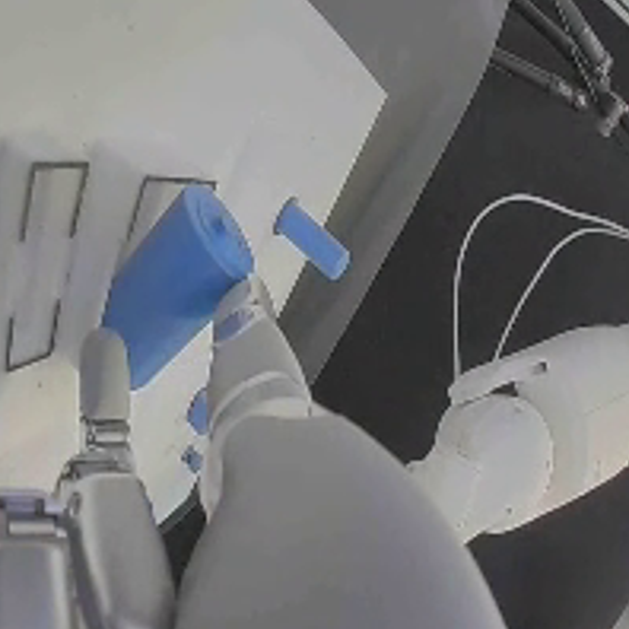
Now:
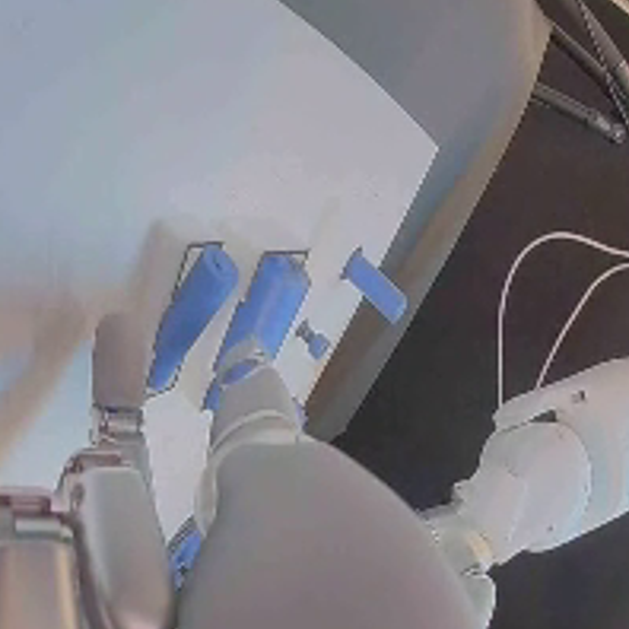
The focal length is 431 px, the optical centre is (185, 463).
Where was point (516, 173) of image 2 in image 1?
[473, 137]
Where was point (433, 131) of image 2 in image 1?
[382, 76]
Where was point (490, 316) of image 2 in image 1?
[446, 282]
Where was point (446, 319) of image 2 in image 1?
[401, 288]
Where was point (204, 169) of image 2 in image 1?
[69, 83]
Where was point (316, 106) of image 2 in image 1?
[224, 15]
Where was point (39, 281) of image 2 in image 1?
out of view
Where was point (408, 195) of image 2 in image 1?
[353, 144]
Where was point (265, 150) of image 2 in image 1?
[156, 63]
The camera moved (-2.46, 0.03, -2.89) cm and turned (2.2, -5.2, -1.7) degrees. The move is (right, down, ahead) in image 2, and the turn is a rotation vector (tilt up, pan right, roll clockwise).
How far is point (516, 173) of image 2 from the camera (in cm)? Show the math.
Match in image 1: (473, 137)
Lens distortion: too large to triangulate
Estimated depth ≈ 49.4 cm
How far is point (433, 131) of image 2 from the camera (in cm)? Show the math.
Match in image 1: (382, 76)
Lens distortion: too large to triangulate
Estimated depth ≈ 24.1 cm
